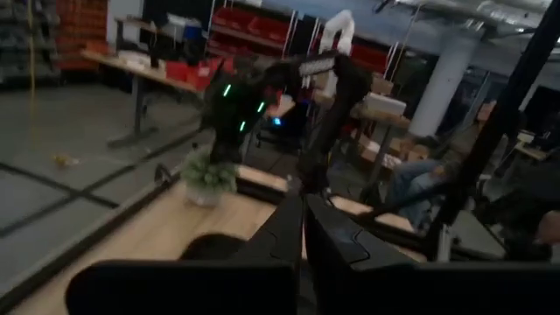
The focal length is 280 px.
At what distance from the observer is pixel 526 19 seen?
3971 millimetres

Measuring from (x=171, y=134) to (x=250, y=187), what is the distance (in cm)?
287.2

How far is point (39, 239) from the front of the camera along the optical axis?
5.102ft

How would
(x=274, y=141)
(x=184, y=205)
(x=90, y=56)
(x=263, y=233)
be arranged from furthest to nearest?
(x=274, y=141), (x=90, y=56), (x=184, y=205), (x=263, y=233)

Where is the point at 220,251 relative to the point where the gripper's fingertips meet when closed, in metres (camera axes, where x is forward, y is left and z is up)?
(0.478, 0.138, -0.170)

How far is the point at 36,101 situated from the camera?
3.213 m

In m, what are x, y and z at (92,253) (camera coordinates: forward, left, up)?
(0.497, 0.336, -0.165)

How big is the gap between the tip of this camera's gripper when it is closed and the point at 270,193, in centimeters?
75.1

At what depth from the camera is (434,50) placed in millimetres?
4422

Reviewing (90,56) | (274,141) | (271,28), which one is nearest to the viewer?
(90,56)

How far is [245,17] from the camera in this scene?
4.309 meters

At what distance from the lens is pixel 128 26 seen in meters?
4.438

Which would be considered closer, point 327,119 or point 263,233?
point 263,233

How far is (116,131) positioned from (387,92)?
2886 mm

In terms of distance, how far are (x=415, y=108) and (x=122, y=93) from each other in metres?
4.681

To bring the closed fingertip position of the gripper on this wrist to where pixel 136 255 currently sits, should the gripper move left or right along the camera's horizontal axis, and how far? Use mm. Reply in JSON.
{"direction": "left", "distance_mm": 281}

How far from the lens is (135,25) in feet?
14.415

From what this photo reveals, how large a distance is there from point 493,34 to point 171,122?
4.946 m

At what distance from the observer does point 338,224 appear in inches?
3.03

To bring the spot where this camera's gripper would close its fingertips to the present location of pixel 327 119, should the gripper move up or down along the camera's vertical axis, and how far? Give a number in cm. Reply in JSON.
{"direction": "up", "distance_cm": 12.6}

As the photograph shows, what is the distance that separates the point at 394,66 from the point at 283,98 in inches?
103.33

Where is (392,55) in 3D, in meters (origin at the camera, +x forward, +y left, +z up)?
(4.371, -1.714, 1.624)

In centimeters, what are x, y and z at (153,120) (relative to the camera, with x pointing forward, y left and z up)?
(368.2, 167.4, 52.1)

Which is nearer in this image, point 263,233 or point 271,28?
point 263,233

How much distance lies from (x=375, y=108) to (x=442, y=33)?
3.134 meters

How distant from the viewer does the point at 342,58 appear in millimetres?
654
